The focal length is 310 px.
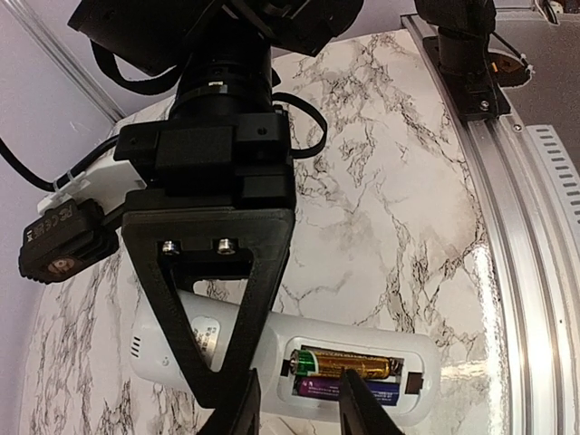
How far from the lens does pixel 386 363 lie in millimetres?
112

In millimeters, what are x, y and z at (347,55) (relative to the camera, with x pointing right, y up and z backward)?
(85, 275, -446)

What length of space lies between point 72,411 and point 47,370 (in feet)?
0.363

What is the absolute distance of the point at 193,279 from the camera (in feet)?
0.475

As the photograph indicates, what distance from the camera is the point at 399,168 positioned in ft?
1.003

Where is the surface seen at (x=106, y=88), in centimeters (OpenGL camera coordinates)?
(-48.4, 34.6, -62.8)

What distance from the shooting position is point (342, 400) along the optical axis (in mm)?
85

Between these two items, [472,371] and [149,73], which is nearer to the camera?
[149,73]

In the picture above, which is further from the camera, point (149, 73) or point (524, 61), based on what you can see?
point (524, 61)

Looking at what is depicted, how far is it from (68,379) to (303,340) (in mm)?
434

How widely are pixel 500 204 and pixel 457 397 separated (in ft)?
0.581

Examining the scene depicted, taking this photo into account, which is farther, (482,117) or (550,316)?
(482,117)

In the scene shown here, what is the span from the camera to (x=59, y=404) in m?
0.307

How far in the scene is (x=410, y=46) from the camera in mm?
409

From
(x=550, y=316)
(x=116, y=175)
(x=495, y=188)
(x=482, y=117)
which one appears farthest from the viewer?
(x=482, y=117)

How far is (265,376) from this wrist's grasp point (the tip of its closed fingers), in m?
0.022

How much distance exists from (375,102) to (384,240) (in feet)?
0.646

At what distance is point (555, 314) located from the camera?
0.181 meters

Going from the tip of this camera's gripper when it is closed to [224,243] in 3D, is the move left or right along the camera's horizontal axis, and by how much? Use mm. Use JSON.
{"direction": "left", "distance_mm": 26}

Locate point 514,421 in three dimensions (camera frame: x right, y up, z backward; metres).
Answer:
(0.166, -0.150, -0.157)

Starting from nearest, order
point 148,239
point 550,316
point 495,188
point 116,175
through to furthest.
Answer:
point 148,239 → point 116,175 → point 550,316 → point 495,188

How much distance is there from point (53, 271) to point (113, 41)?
0.388 ft

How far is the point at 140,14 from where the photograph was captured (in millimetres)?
100

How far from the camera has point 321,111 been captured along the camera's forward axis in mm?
394

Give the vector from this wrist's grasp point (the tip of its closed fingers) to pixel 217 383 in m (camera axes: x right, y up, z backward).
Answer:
(-0.030, -0.007, -0.009)

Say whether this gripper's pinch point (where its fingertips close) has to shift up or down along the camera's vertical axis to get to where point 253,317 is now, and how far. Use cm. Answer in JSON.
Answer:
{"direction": "up", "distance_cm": 1.9}

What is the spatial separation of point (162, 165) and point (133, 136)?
1.8 cm
